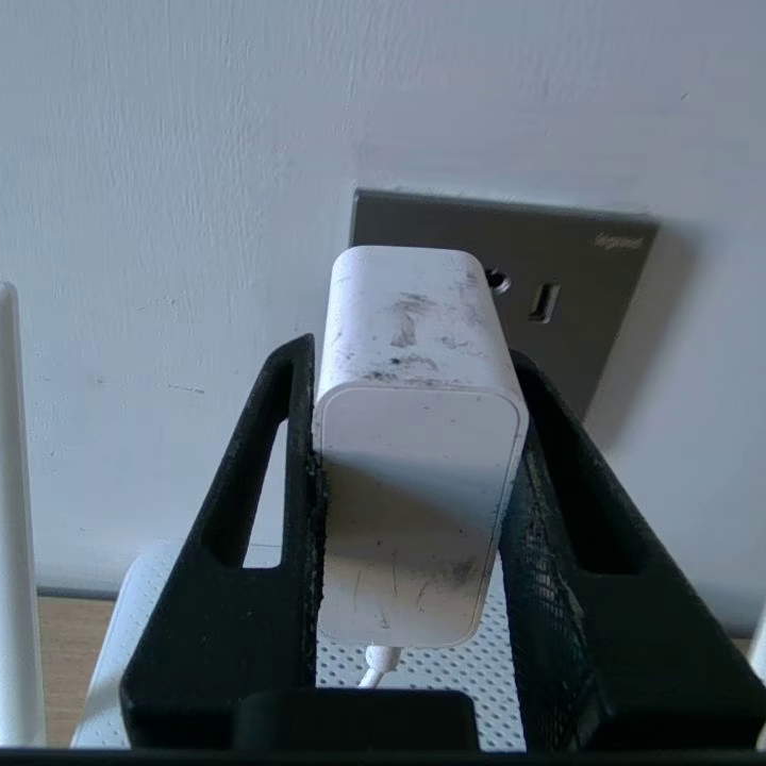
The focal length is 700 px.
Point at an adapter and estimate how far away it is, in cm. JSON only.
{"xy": [418, 446], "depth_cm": 9.6}
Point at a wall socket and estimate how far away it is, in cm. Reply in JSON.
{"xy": [564, 287], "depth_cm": 20.9}
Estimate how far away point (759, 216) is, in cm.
20.2
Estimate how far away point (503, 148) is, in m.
0.194
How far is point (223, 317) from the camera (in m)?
0.234
